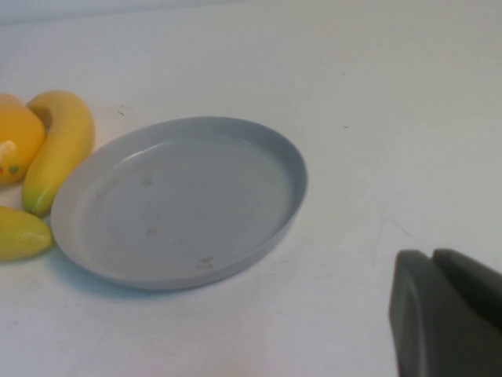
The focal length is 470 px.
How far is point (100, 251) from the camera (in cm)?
32.9
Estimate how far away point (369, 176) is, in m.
0.368
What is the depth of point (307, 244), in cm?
31.9
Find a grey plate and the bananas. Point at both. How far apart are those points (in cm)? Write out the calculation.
Grey plate: at (299, 181), depth ≈ 36.3 cm
Bananas: at (60, 148), depth ≈ 38.6 cm
Difference across the image ≈ 19.3 cm
Depth difference = 38.6 - 36.3 = 2.3 cm
Straight-line distance = √(difference across the image² + depth difference²) = √(19.3² + 2.3²) = 19.4 cm
